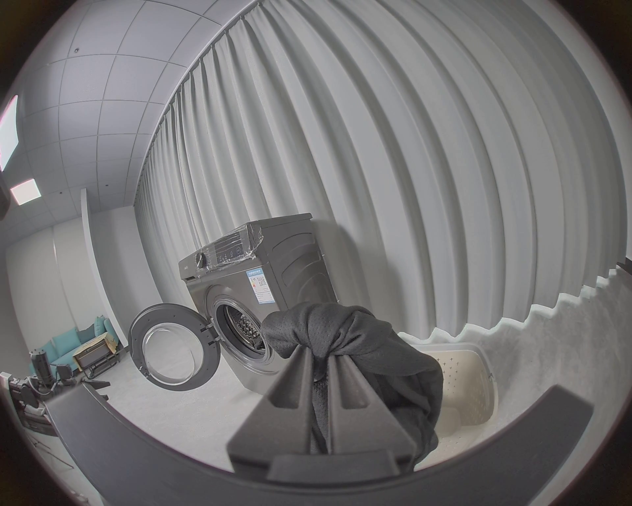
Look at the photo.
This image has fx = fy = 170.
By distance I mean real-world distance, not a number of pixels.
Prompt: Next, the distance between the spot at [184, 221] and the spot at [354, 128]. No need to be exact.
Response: 1.81 m

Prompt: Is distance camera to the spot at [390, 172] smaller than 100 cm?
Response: yes

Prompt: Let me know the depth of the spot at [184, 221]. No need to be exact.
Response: 1.52 m

